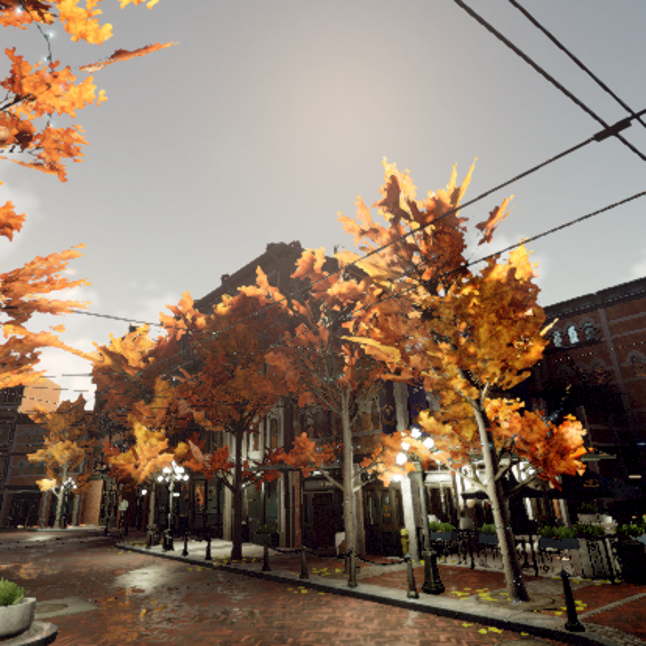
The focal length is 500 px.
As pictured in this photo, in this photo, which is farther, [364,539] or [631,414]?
[631,414]

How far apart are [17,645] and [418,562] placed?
11793mm

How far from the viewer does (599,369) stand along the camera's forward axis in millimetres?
29825

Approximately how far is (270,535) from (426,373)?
13.5 metres

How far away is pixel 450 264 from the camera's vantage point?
467 inches

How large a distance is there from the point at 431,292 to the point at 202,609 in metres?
9.22

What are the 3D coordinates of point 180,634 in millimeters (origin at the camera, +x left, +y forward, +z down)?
(2747, 9934, 5883)

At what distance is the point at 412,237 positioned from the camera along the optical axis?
13.3 metres

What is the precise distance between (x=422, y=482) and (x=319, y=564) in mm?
6583

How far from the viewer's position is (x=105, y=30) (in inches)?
291

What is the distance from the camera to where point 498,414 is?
1269 centimetres

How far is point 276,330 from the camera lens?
21.3 metres

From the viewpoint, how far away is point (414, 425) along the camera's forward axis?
59.9 ft

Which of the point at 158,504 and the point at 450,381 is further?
the point at 158,504

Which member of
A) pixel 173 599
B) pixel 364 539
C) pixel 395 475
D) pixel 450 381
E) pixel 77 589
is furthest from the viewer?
pixel 364 539

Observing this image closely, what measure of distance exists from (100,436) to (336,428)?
105 feet

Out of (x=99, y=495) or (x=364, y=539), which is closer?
(x=364, y=539)

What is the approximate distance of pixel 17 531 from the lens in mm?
41029

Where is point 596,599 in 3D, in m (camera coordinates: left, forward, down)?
(-5.75, 11.26, 5.78)

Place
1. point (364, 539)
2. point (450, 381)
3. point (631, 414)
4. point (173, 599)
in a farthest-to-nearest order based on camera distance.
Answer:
point (631, 414) > point (364, 539) > point (173, 599) > point (450, 381)

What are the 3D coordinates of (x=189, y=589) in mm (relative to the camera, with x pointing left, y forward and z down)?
(3752, 14425, 7341)

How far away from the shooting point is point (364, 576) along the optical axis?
14622mm

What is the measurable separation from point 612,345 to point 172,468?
24677mm
